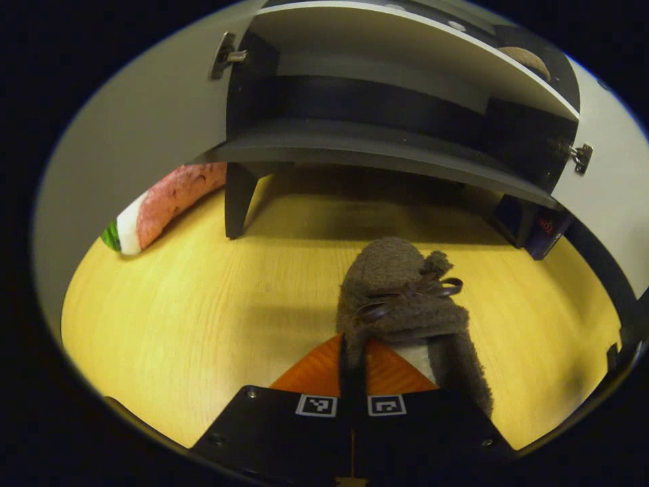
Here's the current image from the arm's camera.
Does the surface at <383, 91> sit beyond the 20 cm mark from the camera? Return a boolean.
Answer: true
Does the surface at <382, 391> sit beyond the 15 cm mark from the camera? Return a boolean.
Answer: false
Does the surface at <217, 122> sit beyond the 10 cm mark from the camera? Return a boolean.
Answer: true
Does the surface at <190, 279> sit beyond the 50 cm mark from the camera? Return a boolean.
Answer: false
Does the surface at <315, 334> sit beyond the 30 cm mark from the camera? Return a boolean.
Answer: false
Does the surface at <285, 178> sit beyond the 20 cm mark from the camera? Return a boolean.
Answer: true
